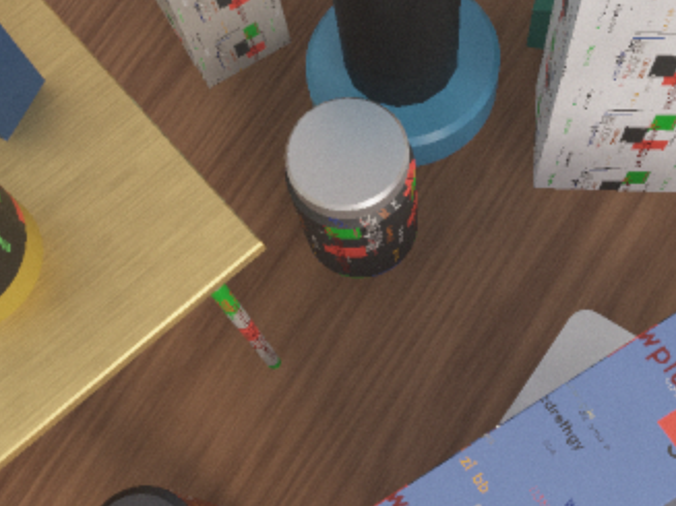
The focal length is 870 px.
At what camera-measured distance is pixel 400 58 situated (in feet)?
1.60

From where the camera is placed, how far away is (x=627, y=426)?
34.5 cm

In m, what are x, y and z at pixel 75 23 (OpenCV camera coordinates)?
(-0.185, -0.160, 0.625)

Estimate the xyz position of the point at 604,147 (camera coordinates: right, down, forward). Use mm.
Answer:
(147, -58, 488)

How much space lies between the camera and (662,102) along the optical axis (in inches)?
17.30

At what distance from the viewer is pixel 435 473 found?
13.63 inches

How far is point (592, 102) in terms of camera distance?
44.5 cm

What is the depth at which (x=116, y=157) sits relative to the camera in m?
0.36

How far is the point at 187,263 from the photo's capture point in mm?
342

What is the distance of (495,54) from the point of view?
54.0cm

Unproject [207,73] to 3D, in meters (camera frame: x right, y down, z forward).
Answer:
(-0.085, -0.117, 0.579)

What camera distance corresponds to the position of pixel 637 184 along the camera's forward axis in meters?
0.53
